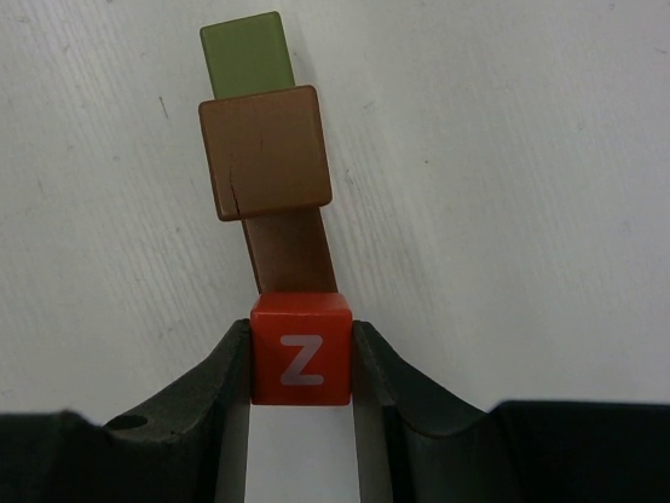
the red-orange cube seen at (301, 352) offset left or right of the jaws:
0.1 cm to the left
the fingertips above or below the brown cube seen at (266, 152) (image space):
below
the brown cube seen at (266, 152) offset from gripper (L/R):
0.9 cm to the left
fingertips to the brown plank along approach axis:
3.4 cm
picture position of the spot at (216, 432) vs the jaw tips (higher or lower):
lower
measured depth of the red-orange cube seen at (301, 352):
13.4 cm
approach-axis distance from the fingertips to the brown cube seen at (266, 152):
1.3 cm
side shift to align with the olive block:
2.2 cm to the left
